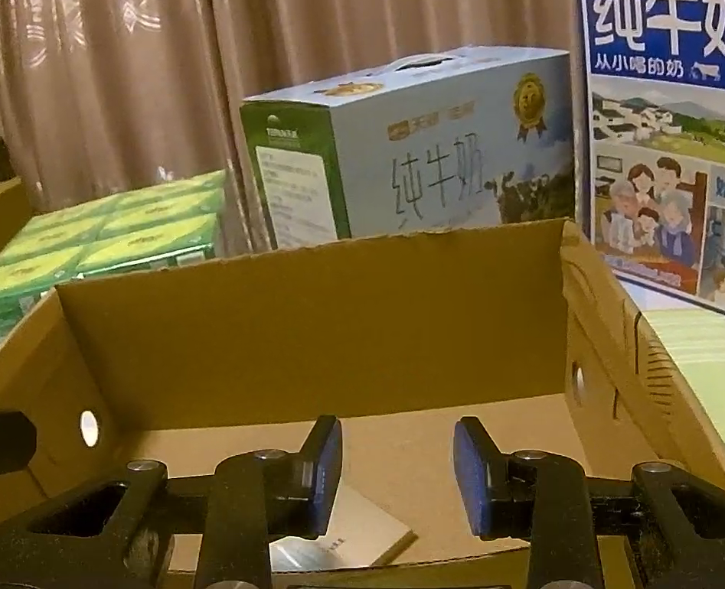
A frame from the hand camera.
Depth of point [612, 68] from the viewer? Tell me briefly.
Along the camera's viewing axis, point [612, 68] is 408 mm out.

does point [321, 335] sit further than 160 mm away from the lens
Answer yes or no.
yes

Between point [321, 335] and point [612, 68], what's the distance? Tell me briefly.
Point [612, 68] lies at a distance from point [321, 335] of about 313 mm.

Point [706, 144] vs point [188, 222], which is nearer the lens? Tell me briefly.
Of point [706, 144] and point [188, 222], the shallower in depth is point [706, 144].

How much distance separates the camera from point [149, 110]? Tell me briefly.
From the lens, point [149, 110] is about 1474 mm away.

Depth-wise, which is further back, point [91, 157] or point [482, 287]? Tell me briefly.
For point [91, 157] versus point [482, 287], the deeper object is point [91, 157].

